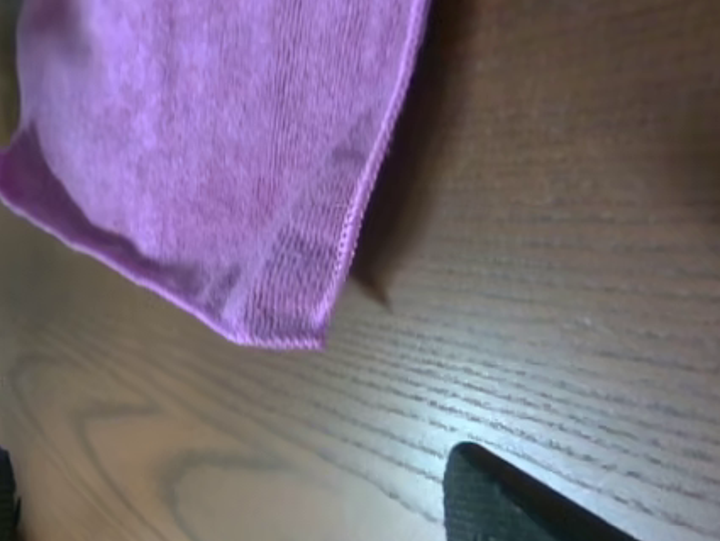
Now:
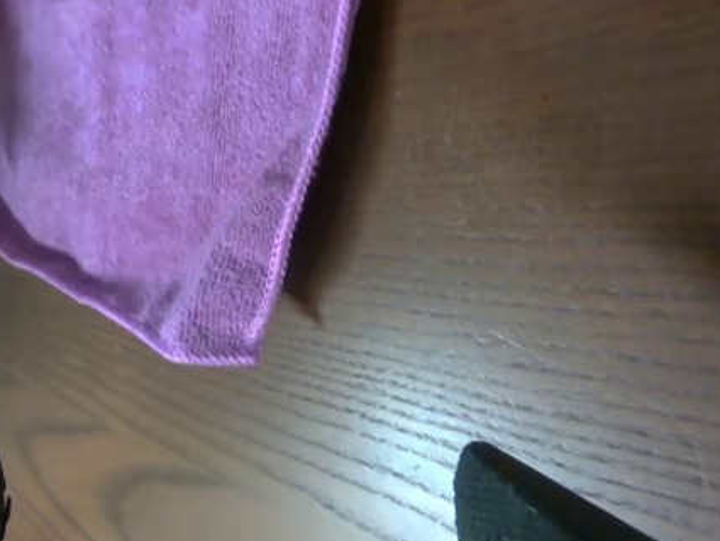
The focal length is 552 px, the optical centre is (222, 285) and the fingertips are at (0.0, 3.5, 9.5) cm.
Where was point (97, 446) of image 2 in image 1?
[152, 428]
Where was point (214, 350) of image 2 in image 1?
[279, 332]
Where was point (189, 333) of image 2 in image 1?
[254, 314]
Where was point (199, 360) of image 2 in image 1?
[263, 342]
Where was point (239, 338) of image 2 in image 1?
[305, 321]
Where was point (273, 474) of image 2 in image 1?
[334, 460]
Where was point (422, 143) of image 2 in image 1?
[506, 117]
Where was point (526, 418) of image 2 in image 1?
[617, 410]
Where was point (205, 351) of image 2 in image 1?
[270, 333]
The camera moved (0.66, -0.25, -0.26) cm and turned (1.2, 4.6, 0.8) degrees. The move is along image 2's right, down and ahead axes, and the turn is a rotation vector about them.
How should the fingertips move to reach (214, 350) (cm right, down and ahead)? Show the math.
Same point in image 1: (279, 332)
Lens distortion: small
Corrected for the turn = (279, 332) rotated by (-1.2, -4.6, -0.8) degrees = (235, 343)
Shift in x = 235 - 214 = 21 px
Pixels from centre = 235 - 222 = 13 px
Depth = (focal length × move right - pixels from centre × move ahead) / shift = (552 × 0.66 - 13 × (-0.26)) / 21 = (364.32 - (-3.38)) / 21 = 367.7 / 21 = 17.5 cm
Right of the camera = (x - centre x) × depth / focal length = (214 - 222) × 17.5 / 552 = -0.3 cm
Down from the camera = (y - centre y) × depth / focal length = (350 - 285) × 17.5 / 552 = 2.1 cm
Offset = (right, down, depth) - fingertips = (-0.3, 2.1, 17.5) - (0.0, 3.5, 9.5) = (-0.3, -1.4, 8.0) cm
Between the fingers? no
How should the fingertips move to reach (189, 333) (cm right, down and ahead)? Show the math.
Same point in image 1: (254, 314)
Lens distortion: small
Corrected for the turn = (254, 314) rotated by (-1.2, -4.6, -0.8) degrees = (210, 325)
Shift in x = 210 - 189 = 21 px
Pixels from centre = 210 - 222 = -12 px
Depth = (focal length × move right - pixels from centre × move ahead) / shift = (552 × 0.66 - (-12) × (-0.26)) / 21 = (364.32 - 3.12) / 21 = 361.2 / 21 = 17.2 cm
Right of the camera = (x - centre x) × depth / focal length = (189 - 222) × 17.2 / 552 = -1.0 cm
Down from the camera = (y - centre y) × depth / focal length = (333 - 285) × 17.2 / 552 = 1.5 cm
Offset = (right, down, depth) - fingertips = (-1.0, 1.5, 17.2) - (0.0, 3.5, 9.5) = (-1.0, -2.0, 7.7) cm
Between the fingers? no
